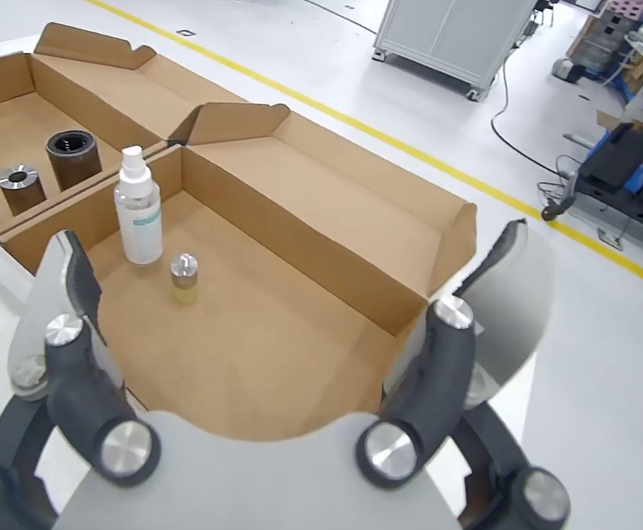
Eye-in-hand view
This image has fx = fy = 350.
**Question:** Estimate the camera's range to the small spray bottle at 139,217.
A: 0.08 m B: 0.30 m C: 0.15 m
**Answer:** B

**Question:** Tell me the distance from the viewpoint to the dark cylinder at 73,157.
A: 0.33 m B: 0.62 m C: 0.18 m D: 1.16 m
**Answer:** A

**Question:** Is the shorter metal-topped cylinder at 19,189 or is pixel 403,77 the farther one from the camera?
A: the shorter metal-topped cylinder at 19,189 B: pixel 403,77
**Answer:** B

